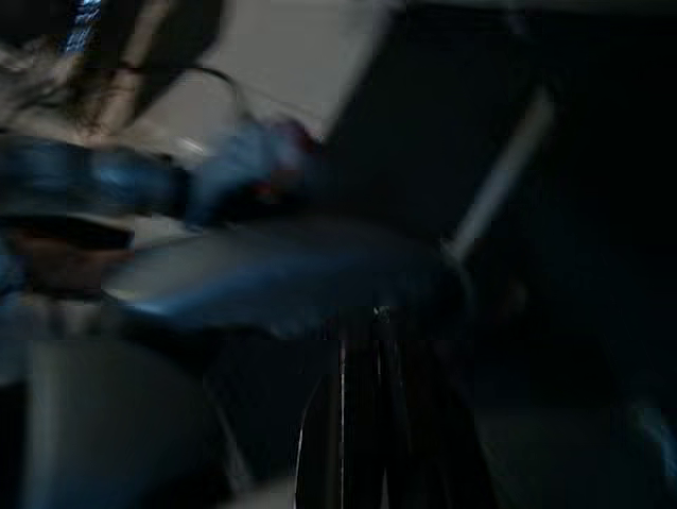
Tell me the distance from the camera to the point at (x=481, y=226). Answer in inches. Digits only.

33

Q: distance between the point at (x=131, y=151) and the point at (x=481, y=226)? Answer in inches. Digits only.

25

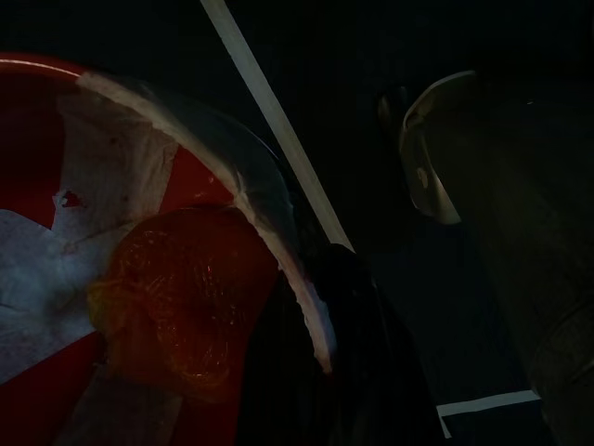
Tell me the distance from the camera to the point at (x=559, y=361). Answer in inches. Digits only.

5

Q: distance between the point at (x=559, y=361) and the point at (x=379, y=89)? Answer in inches. Digits only.

20

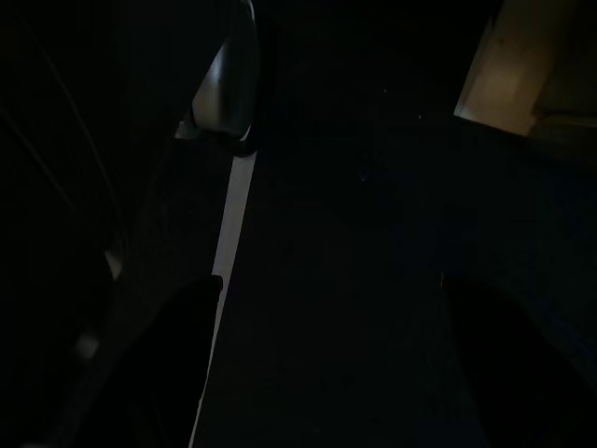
Tell me the distance from the camera to the point at (x=535, y=229). Answer in inches. Digits only.

23

Q: distance between the point at (x=296, y=15) and the point at (x=514, y=211)? Answer in inches. Digits only.

17

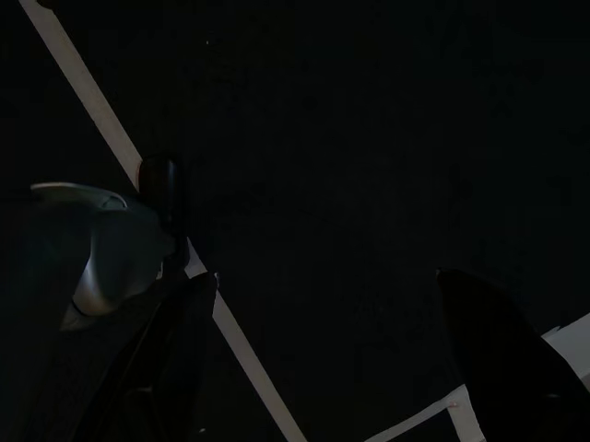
Tell me the distance from the camera to the point at (x=539, y=273). Answer in inches. Digits only.

28

Q: distance between the point at (x=260, y=141) and the point at (x=381, y=306)? Answer in inches. Digits only.

14

